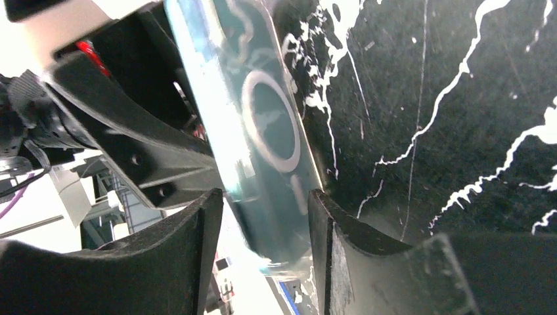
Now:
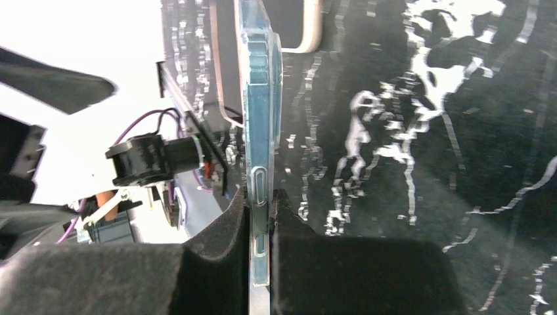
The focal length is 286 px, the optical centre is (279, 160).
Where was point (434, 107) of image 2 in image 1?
[341, 46]
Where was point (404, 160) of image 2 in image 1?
[324, 109]
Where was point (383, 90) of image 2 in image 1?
[303, 30]
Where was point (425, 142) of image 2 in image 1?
[338, 87]
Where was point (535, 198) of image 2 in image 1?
[424, 143]
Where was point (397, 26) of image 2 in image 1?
out of view
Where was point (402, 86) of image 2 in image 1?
[316, 24]
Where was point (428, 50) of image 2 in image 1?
out of view
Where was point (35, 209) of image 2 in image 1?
moved
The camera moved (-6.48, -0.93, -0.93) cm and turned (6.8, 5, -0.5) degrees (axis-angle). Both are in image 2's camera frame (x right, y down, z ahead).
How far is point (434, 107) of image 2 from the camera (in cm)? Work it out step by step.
Same point in image 1: (341, 46)
Lens distortion: small
Corrected for the turn = (341, 46) rotated by (-6.8, -5, 0.5) degrees = (314, 85)
Shift in x = 314 - 434 = -120 px
Pixels from centre = 314 - 279 = 35 px
Depth = (focal length * move right - pixels from centre * move ahead) / shift = (286 * (-6.48) - 35 * (-0.93)) / (-120) = (-1853.28 - (-32.55)) / (-120) = -1820.73 / (-120) = 15.2 cm
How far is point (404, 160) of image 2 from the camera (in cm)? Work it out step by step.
Same point in image 1: (324, 109)
Lens distortion: small
Corrected for the turn = (324, 109) rotated by (-6.8, -5, 0.5) degrees = (299, 144)
Shift in x = 299 - 404 = -105 px
Pixels from centre = 299 - 279 = 20 px
Depth = (focal length * move right - pixels from centre * move ahead) / shift = (286 * (-6.48) - 20 * (-0.93)) / (-105) = (-1853.28 - (-18.6)) / (-105) = -1834.68 / (-105) = 17.5 cm
